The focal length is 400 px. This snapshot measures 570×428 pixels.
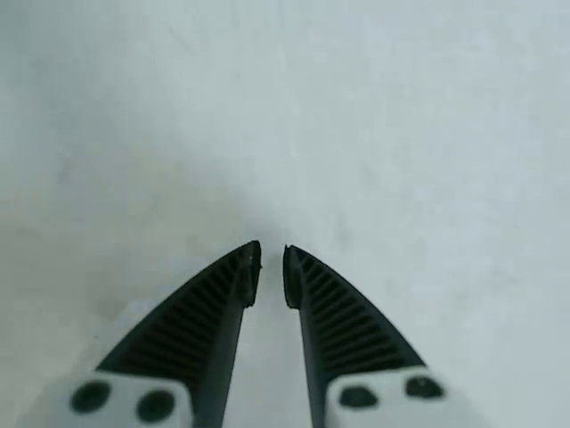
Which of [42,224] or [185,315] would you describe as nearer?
[185,315]

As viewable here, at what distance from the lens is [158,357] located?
87 mm

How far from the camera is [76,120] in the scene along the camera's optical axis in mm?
134

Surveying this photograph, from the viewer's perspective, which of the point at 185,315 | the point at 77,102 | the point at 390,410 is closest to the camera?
the point at 390,410

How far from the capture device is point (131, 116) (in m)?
0.133

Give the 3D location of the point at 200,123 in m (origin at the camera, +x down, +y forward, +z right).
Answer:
(-0.028, 0.133, -0.026)

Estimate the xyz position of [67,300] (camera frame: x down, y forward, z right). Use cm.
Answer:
(3.3, 14.4, -7.6)

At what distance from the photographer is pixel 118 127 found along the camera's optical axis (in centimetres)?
13.4

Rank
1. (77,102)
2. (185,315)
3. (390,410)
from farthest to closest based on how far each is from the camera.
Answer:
1. (77,102)
2. (185,315)
3. (390,410)

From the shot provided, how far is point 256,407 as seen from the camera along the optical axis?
0.146 meters

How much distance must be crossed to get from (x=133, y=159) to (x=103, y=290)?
0.048 meters

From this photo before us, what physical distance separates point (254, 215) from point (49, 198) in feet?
0.230

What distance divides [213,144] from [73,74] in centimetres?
5.0

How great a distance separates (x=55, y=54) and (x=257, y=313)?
0.108m

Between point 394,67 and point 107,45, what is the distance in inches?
3.80

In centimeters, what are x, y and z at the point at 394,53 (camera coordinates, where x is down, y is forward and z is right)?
(-5.4, 14.3, 4.0)

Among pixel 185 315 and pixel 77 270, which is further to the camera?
pixel 77 270

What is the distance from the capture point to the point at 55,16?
12.8 centimetres

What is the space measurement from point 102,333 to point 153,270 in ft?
0.102

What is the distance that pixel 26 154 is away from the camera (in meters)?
0.136

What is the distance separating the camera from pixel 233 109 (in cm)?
13.3

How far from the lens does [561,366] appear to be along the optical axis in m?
0.159
